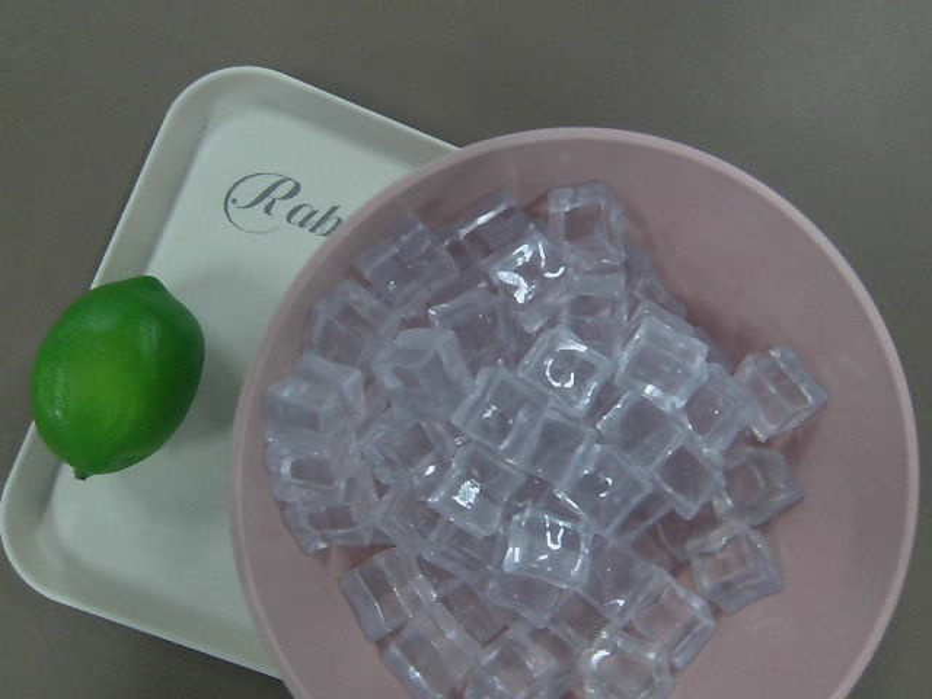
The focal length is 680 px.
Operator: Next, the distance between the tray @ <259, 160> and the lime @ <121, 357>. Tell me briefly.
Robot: Straight line: 0.092 meters.
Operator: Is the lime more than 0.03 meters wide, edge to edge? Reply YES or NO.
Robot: YES
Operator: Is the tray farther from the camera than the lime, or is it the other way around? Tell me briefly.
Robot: The tray, by depth.
